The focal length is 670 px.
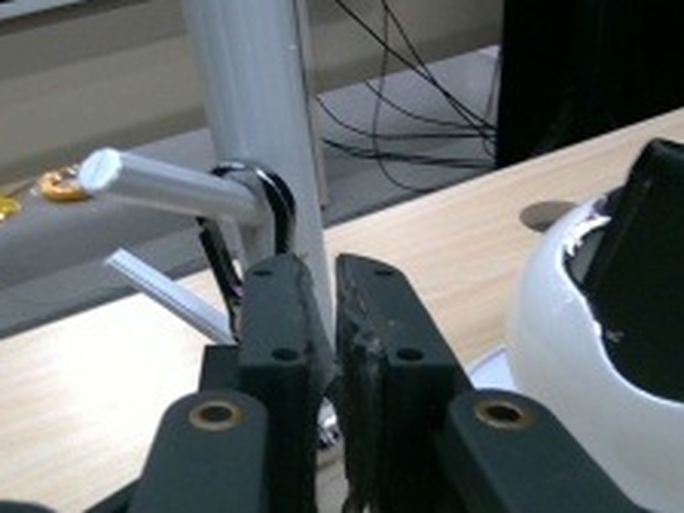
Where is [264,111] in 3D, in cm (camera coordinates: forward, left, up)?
(12.4, 1.5, 2.7)

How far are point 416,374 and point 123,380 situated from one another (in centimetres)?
32.7

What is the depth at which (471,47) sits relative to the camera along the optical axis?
1.87 meters

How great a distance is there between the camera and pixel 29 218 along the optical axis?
2029 mm

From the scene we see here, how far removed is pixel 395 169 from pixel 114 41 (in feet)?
3.12

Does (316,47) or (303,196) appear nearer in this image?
(303,196)

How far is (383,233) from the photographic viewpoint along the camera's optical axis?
19.14 inches

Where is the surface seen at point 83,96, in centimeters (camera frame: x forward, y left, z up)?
(143.3, 58.0, 36.0)

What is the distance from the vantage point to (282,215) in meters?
0.12

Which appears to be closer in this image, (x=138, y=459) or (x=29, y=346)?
(x=138, y=459)

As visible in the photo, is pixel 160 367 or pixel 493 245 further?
pixel 493 245

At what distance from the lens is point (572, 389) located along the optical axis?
0.766 ft

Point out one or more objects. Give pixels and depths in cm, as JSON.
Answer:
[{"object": "white peg", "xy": [157, 181], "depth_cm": 10.0}, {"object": "post", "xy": [230, 35], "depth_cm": 11.6}]

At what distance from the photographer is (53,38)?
1343 mm

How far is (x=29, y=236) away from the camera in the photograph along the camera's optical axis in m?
1.92

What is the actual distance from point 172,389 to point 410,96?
2.02m

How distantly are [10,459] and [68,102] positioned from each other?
1265 mm

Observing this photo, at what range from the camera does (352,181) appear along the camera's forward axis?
2.01m
